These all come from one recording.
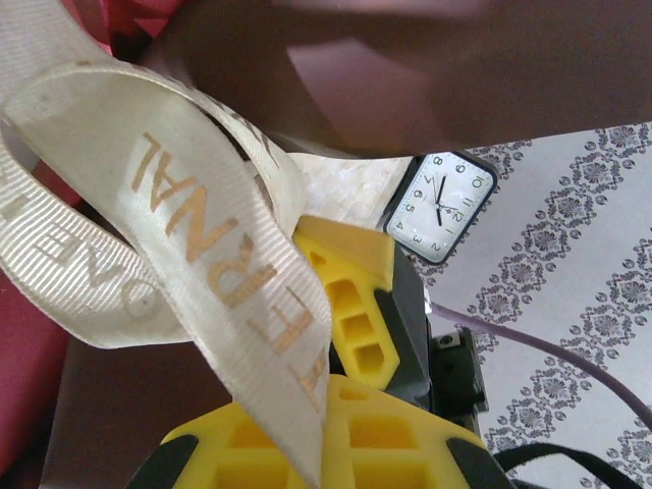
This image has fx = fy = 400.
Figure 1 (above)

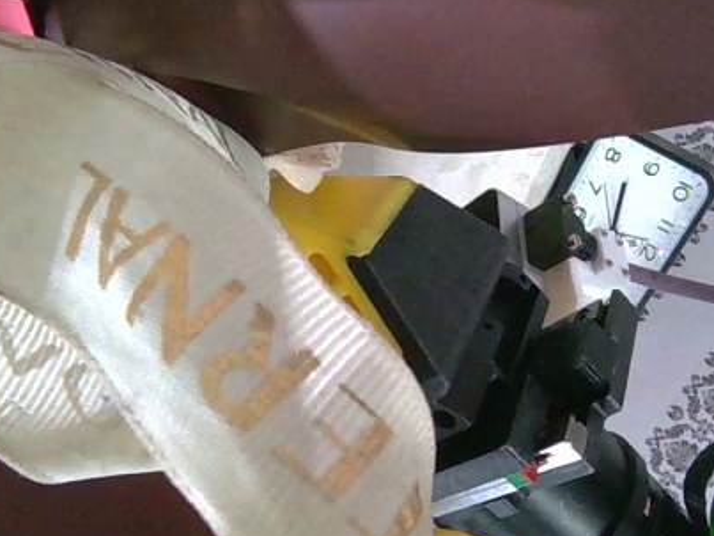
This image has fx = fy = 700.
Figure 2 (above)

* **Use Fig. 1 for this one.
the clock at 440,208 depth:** 51.7 centimetres
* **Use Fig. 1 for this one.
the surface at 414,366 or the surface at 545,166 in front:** The surface at 414,366
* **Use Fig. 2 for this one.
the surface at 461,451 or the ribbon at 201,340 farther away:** The surface at 461,451
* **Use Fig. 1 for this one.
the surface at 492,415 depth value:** 63.1 centimetres
